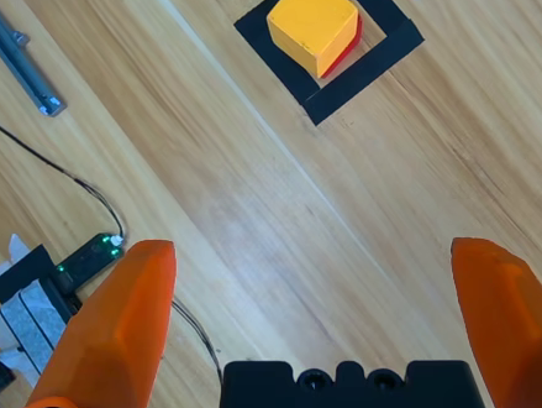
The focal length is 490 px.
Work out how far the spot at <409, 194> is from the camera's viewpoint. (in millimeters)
355 millimeters
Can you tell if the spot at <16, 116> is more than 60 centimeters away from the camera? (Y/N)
N
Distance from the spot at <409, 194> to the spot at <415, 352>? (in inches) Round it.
5 inches
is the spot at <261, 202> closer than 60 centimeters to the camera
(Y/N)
Y
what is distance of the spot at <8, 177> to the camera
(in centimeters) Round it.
40 centimeters
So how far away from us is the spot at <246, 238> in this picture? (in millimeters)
371 millimeters
